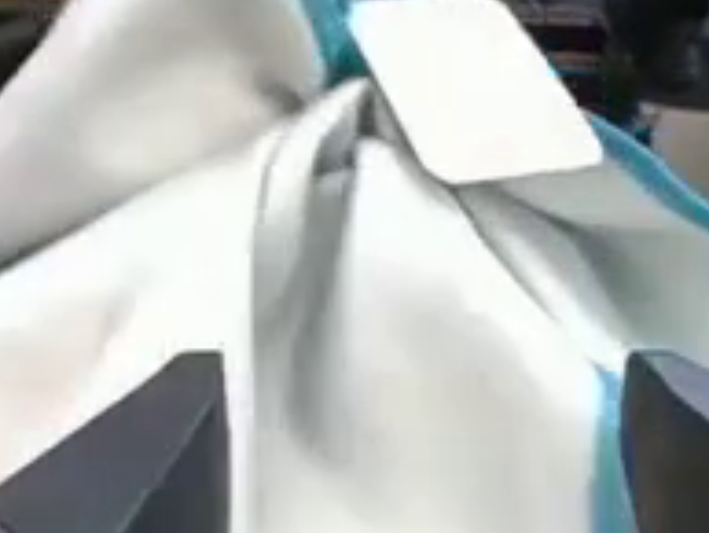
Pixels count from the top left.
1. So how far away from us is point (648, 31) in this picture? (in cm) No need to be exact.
I'd estimate 88cm.
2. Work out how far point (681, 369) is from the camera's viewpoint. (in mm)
It's about 101mm away.
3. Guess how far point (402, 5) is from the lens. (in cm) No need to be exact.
I'd say 23cm.
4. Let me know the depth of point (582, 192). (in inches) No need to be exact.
Its depth is about 9in.
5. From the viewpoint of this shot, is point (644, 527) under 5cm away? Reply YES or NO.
NO
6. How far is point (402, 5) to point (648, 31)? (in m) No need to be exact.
About 0.69m, straight-line.
